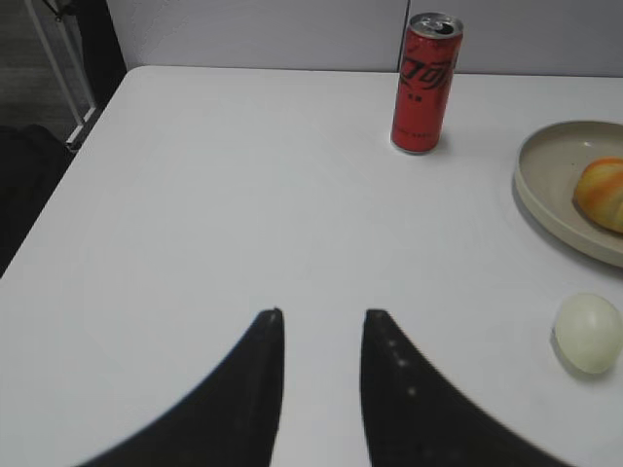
i need the depth for pixel <23, 148>
=> 79cm
Say which is more distant from the camera: pixel <433, 31> or pixel <471, 315>.
=> pixel <433, 31>
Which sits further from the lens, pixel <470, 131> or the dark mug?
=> not found
